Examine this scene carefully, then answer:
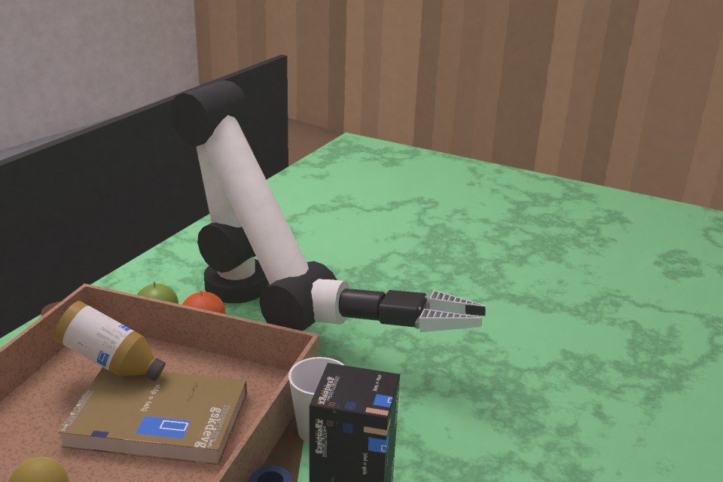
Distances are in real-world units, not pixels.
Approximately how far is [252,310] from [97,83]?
390.1cm

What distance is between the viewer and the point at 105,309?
49.02 inches

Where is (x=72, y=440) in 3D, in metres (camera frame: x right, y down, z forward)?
(-0.374, 0.259, 1.011)

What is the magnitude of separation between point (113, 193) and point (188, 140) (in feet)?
1.590

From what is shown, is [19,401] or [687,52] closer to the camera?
[19,401]

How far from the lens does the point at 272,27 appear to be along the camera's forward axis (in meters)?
4.878

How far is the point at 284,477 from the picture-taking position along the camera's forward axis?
95.8 centimetres

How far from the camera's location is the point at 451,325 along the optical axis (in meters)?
1.098

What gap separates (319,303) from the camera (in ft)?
3.794

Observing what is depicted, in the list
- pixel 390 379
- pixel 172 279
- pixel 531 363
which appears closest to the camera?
pixel 390 379

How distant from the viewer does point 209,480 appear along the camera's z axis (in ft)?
3.195

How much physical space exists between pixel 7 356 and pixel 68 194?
0.532m

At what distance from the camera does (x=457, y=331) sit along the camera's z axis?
1291mm

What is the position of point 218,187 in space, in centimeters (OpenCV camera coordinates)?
(-23.4, -8.8, 128.0)

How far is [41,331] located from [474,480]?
0.659m

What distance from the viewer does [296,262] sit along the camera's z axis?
3.896ft

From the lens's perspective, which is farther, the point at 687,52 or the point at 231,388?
the point at 687,52
